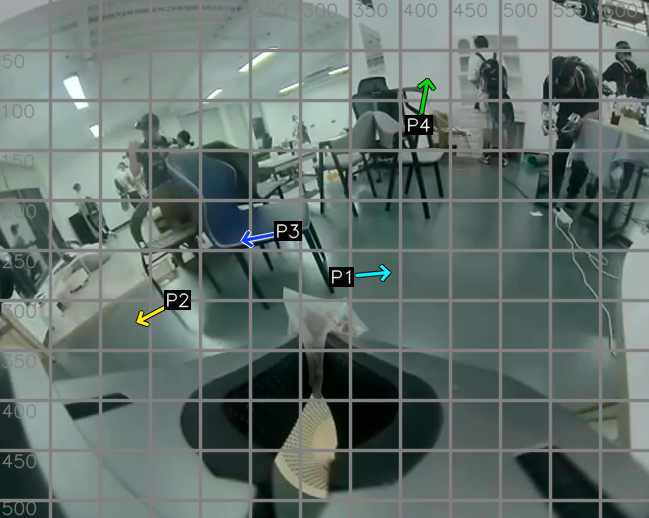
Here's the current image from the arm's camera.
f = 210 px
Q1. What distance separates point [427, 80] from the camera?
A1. Around 101.4 in

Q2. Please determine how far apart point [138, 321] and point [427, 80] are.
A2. Around 190.7 in

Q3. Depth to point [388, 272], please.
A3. Around 45.0 in

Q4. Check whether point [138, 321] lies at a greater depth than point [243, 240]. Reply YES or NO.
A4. YES

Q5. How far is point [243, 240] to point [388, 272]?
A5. Around 30.5 in

